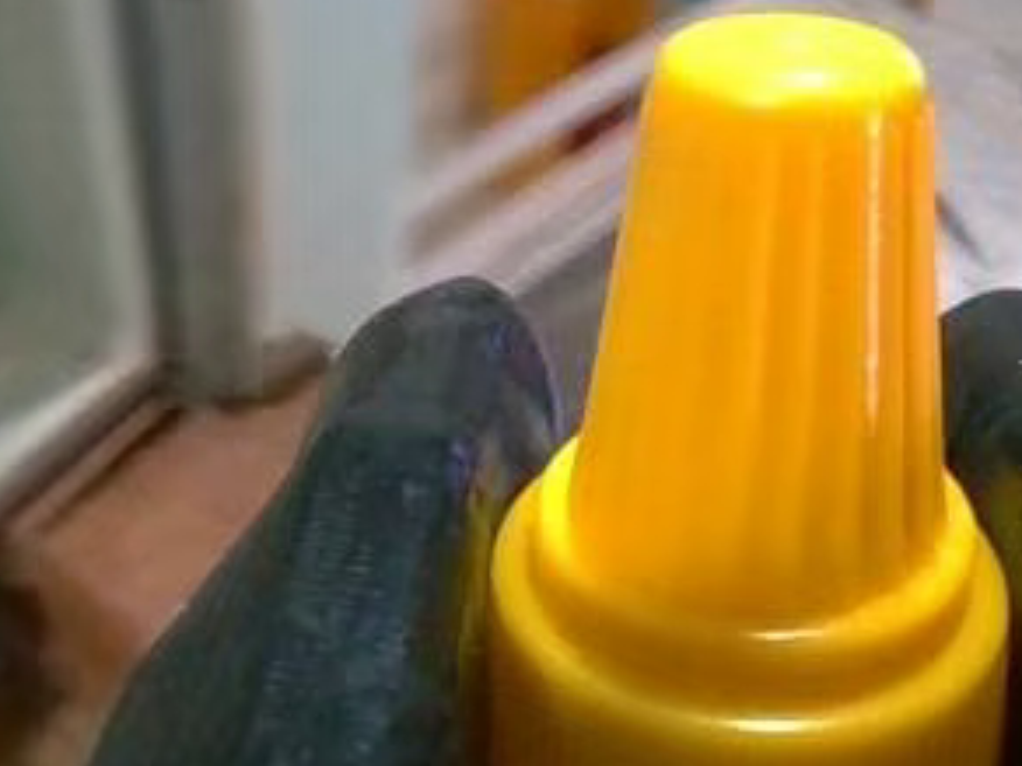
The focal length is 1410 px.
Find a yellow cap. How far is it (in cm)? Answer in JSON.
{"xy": [750, 585], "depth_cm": 6.5}
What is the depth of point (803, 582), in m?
0.07
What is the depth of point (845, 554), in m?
0.07
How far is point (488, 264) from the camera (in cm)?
73.8
